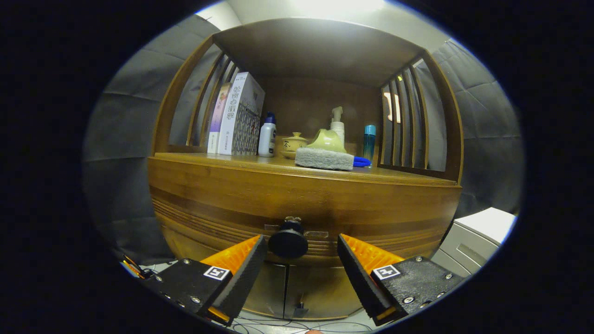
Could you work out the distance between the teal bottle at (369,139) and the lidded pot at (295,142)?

0.210 m

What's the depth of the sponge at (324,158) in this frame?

0.165 m

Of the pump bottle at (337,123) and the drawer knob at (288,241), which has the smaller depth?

the drawer knob

